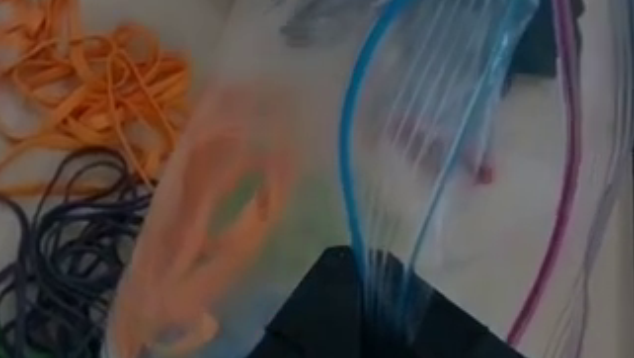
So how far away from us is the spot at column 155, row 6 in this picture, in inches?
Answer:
14.3 in
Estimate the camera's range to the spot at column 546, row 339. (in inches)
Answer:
16.8 in
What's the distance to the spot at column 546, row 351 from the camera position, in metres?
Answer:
0.425 m
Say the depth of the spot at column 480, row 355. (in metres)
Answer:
0.067 m
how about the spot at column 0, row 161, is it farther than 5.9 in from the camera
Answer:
yes
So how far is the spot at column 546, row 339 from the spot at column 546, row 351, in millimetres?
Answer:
8 mm
